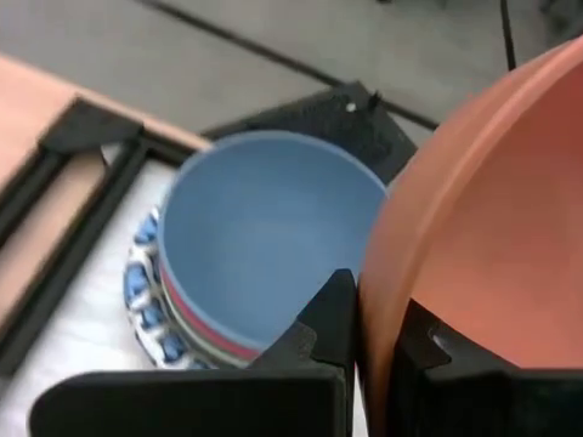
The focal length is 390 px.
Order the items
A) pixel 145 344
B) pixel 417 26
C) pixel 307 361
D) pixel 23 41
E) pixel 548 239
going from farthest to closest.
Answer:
pixel 417 26
pixel 23 41
pixel 145 344
pixel 548 239
pixel 307 361

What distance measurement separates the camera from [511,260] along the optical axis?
128mm

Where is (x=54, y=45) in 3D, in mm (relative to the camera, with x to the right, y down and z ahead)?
(-792, -579, 1377)

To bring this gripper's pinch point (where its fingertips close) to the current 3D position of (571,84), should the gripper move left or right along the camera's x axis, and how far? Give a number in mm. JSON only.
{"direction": "right", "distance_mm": 54}

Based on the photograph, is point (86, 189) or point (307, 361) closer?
point (307, 361)

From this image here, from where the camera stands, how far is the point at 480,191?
0.366ft

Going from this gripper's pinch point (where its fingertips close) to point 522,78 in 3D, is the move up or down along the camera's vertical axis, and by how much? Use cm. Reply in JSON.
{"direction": "up", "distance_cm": 4.7}

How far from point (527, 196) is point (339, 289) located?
0.073 m

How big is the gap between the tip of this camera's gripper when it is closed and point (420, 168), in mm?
40

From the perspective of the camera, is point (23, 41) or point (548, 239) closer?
point (548, 239)

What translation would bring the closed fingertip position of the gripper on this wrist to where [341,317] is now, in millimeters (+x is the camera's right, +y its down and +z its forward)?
(-9, -2, -33)

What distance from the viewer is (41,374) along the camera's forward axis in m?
0.266

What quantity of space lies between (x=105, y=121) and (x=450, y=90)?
2.167 metres

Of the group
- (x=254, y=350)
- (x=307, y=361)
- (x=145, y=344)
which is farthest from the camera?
(x=145, y=344)

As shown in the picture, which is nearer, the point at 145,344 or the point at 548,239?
the point at 548,239

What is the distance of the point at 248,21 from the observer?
182.1cm

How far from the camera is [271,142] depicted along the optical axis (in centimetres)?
25.3

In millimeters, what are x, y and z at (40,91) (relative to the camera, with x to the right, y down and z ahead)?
(-208, -106, 343)

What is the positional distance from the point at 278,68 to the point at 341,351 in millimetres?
1811

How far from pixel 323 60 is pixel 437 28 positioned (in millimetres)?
1038

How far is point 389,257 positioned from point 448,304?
57mm

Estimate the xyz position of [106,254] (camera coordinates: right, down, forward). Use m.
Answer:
(-0.142, 0.028, 0.312)

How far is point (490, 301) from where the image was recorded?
0.129m

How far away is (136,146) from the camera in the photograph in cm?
34.5

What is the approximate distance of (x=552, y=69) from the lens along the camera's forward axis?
66mm

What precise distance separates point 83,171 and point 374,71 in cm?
188.5

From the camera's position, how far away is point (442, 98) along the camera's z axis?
2.067 m
